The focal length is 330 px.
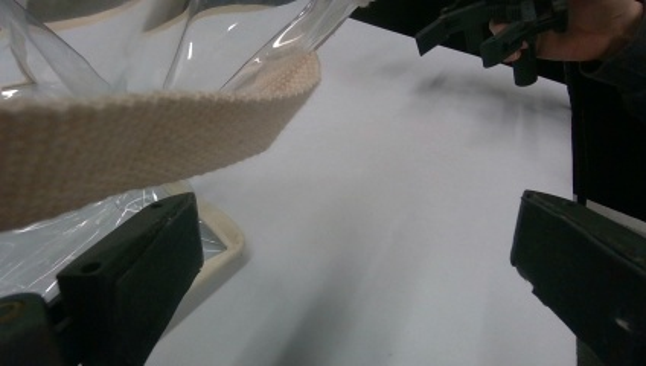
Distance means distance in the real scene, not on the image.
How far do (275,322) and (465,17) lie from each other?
362 mm

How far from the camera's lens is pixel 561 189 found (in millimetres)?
268

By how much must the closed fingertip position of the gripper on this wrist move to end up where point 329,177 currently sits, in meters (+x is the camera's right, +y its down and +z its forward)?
(-0.005, -0.011, 0.117)

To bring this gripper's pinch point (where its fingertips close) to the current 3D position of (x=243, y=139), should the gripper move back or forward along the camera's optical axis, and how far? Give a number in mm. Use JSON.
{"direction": "back", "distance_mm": 38}

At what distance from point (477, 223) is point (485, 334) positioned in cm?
8.2

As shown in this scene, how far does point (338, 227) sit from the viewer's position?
195 millimetres

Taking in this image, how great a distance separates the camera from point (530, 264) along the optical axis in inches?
2.91

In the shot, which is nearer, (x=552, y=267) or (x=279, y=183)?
(x=552, y=267)

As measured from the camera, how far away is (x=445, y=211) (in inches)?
8.80

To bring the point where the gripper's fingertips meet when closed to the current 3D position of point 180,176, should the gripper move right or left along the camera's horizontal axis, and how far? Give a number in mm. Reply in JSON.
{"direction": "left", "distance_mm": 39}

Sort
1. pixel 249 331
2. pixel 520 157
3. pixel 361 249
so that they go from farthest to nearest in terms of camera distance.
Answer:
1. pixel 520 157
2. pixel 361 249
3. pixel 249 331

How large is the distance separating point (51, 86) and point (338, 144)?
234mm

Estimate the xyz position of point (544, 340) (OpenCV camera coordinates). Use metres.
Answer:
(0.107, 0.076, 0.159)

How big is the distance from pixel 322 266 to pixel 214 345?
0.063 metres

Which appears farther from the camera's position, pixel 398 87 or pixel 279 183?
pixel 398 87

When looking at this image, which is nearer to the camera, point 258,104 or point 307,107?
point 258,104

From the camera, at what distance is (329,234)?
0.191 metres

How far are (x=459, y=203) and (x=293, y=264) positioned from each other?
131 millimetres

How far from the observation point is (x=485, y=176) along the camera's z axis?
10.49 inches

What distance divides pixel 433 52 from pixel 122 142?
1.766ft

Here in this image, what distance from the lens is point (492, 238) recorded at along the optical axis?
0.211m

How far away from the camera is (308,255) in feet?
0.577

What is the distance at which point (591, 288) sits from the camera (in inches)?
2.36

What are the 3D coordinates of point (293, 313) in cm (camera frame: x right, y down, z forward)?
(-1.4, 5.9, 14.9)

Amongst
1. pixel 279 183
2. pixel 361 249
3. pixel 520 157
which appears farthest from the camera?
pixel 520 157

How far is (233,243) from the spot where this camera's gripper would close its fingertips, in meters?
0.076

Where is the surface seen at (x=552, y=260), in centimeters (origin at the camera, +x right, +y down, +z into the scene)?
(4.8, 1.6, 6.8)
